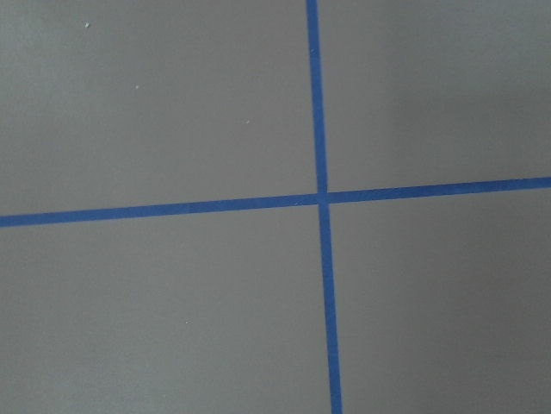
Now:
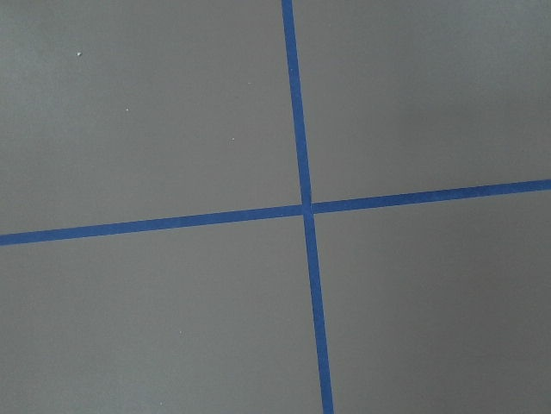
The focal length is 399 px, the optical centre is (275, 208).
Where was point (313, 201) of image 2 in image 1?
[329, 190]
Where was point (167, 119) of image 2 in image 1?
[179, 99]
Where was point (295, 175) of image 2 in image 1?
[312, 163]
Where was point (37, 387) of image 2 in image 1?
[35, 374]
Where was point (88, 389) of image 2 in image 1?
[88, 377]
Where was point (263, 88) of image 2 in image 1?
[280, 69]
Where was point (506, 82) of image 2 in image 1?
[534, 73]
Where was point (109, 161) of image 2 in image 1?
[116, 141]
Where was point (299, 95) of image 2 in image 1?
[318, 78]
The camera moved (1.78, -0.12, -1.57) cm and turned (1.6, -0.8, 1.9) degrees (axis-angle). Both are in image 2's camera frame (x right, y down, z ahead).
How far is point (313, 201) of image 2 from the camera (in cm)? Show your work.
In image 1: (329, 190)
Lens distortion: small
Corrected for the turn = (329, 190) rotated by (-1.6, 0.8, -1.9) degrees = (334, 199)
Shift in x = 334 - 313 = 21 px
Pixels from centre = 334 - 275 = 59 px
Depth = (focal length * move right - pixels from centre * move ahead) / shift = (399 * 1.78 - 59 * (-1.57)) / 21 = (710.22 - (-92.63)) / 21 = 802.85 / 21 = 38.2 cm
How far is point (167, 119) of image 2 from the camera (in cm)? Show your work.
In image 1: (179, 99)
Lens distortion: small
Corrected for the turn = (179, 99) rotated by (-1.6, 0.8, -1.9) degrees = (182, 114)
Shift in x = 182 - 167 = 15 px
Pixels from centre = 182 - 275 = -93 px
Depth = (focal length * move right - pixels from centre * move ahead) / shift = (399 * 1.78 - (-93) * (-1.57)) / 15 = (710.22 - 146.01) / 15 = 564.21 / 15 = 37.6 cm
